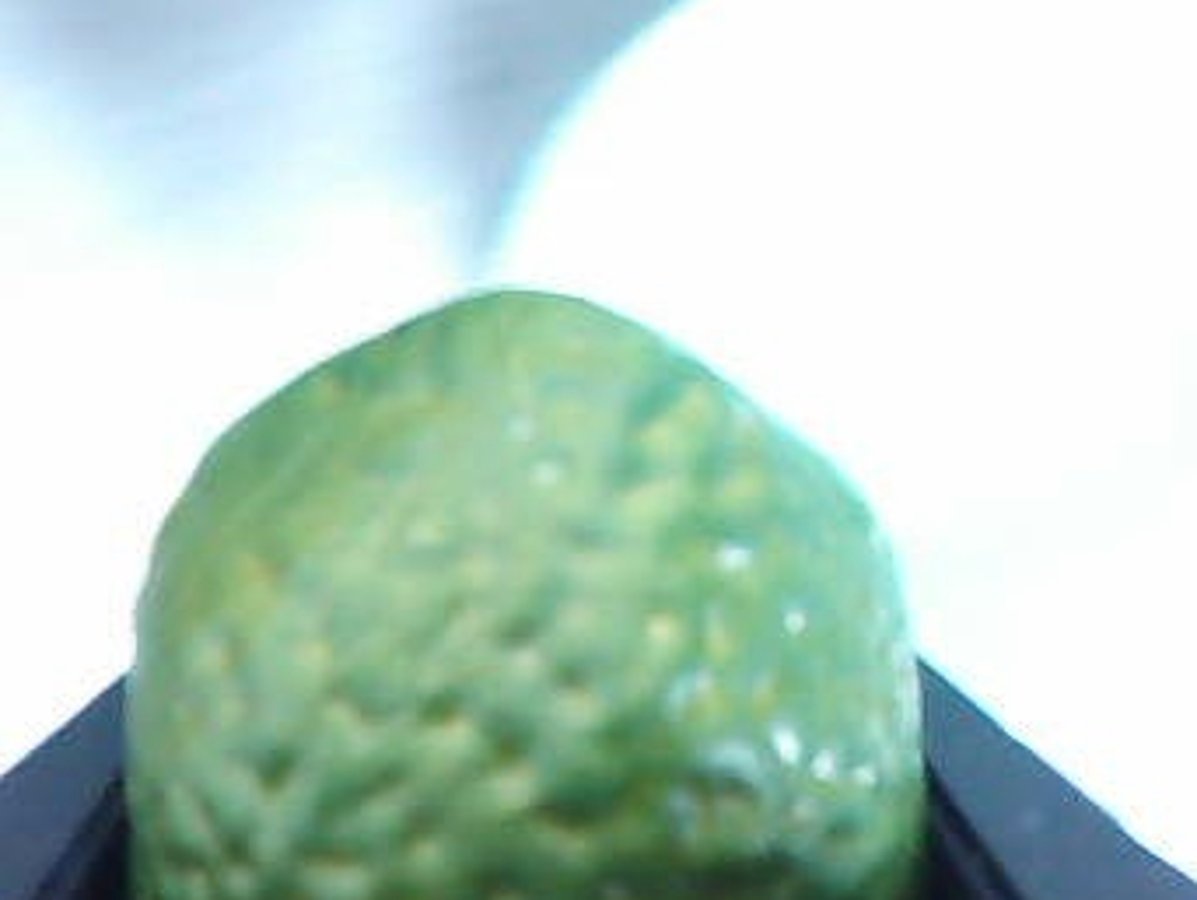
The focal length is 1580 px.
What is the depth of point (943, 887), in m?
0.087
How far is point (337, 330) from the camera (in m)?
0.267
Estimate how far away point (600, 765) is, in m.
0.081
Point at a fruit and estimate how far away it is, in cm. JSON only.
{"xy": [526, 702], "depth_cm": 8.2}
